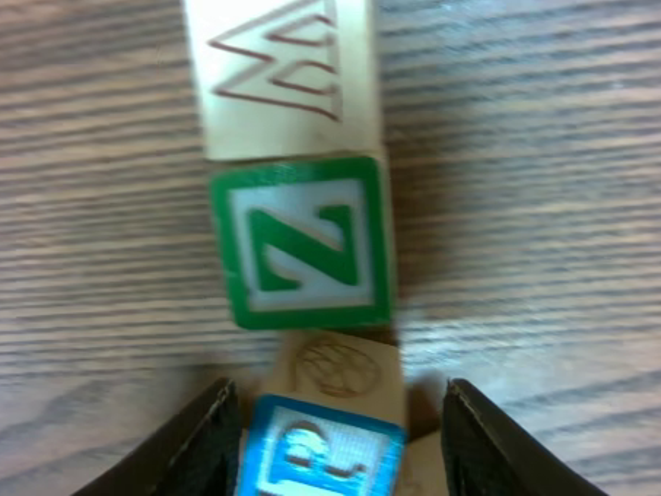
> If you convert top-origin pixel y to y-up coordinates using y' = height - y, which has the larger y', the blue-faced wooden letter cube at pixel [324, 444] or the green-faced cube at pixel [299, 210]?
The green-faced cube.
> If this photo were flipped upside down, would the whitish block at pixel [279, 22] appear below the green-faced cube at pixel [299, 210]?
Yes.
